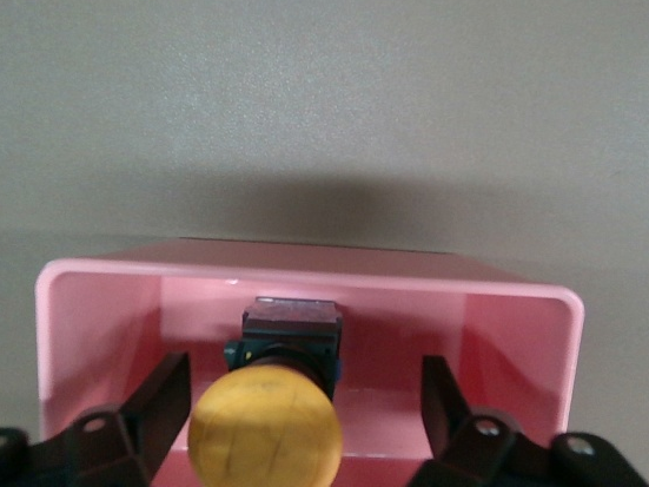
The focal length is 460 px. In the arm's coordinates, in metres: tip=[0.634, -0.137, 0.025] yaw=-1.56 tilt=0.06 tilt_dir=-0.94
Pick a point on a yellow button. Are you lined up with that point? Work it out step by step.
Yellow button: pixel (267, 429)
Spot straight below the gripper: (309, 371)
Offset right in the image ≈ -0.009 m
Offset up in the image ≈ 0.012 m (as if seen from straight overhead; perspective puts the point's pixel below the landing spot)
Image right, in the arm's axes = (cos(yaw), sin(yaw)) = (cos(-1.56), sin(-1.56)) = (0.011, -1.000)
Image up, in the arm's axes = (-sin(yaw), cos(yaw)) = (1.000, 0.011)
Move = offset right × image right + offset up × image up = -0.009 × (0.011, -1.000) + 0.012 × (1.000, 0.011) = (0.012, 0.009) m
Target = tip + move = (0.634, -0.137) + (0.012, 0.009) = (0.646, -0.128) m
Length of the move = √(0.012² + 0.009²) = 0.015 m
Lined up (within 0.02 m)? 0.015 < 0.02, so yes
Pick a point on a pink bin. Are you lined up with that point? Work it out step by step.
Pink bin: pixel (514, 334)
Spot straight below the gripper: (309, 371)
Offset right in the image ≈ 0.069 m
Offset up in the image ≈ 0.016 m
Image right, in the arm's axes = (cos(yaw), sin(yaw)) = (cos(-1.56), sin(-1.56)) = (0.011, -1.000)
Image up, in the arm's axes = (-sin(yaw), cos(yaw)) = (1.000, 0.011)
Move = offset right × image right + offset up × image up = 0.069 × (0.011, -1.000) + 0.016 × (1.000, 0.011) = (0.017, -0.069) m
Target = tip + move = (0.634, -0.137) + (0.017, -0.069) = (0.651, -0.206) m
Length of the move = √(0.017² + (-0.069)²) = 0.071 m
Lined up (within 0.02 m)? 0.071 ≥ 0.02, so no
